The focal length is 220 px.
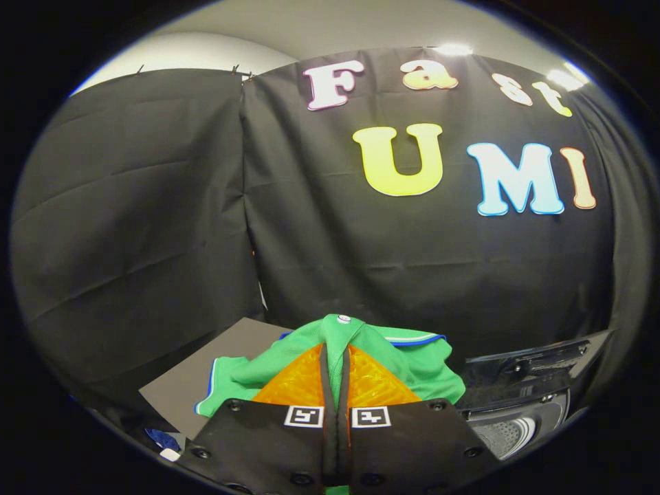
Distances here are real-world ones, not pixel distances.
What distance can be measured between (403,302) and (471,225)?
16.49 inches

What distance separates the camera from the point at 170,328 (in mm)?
536

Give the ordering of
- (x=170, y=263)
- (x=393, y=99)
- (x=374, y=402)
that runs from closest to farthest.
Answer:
1. (x=374, y=402)
2. (x=170, y=263)
3. (x=393, y=99)

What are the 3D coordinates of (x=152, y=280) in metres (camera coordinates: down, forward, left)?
(0.111, 0.504, 0.543)

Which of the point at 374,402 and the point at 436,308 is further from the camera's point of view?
the point at 436,308

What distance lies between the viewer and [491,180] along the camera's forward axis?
0.585 metres

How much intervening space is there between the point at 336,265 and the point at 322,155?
1.565 ft

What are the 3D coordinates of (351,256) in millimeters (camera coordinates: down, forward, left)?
(39, 819, -80)

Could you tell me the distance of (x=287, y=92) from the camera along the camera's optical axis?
0.699 metres

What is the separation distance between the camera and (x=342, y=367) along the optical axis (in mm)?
105

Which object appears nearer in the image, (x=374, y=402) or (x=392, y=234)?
(x=374, y=402)

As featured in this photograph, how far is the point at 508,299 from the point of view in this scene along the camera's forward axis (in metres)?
0.619

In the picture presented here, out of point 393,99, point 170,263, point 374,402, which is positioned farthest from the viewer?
point 393,99

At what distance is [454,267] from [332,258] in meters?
0.457

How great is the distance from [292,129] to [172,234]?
607 mm

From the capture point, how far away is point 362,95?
0.664 m

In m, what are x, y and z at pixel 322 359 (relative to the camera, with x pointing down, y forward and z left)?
(0.073, 0.111, 0.005)

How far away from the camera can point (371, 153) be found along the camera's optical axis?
0.721 metres

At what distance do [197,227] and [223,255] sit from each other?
15.0 centimetres

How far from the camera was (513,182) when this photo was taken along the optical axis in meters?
0.543

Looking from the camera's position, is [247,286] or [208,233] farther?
[247,286]

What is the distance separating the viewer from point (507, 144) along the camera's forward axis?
51.6cm

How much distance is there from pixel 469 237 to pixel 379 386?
2.457 feet
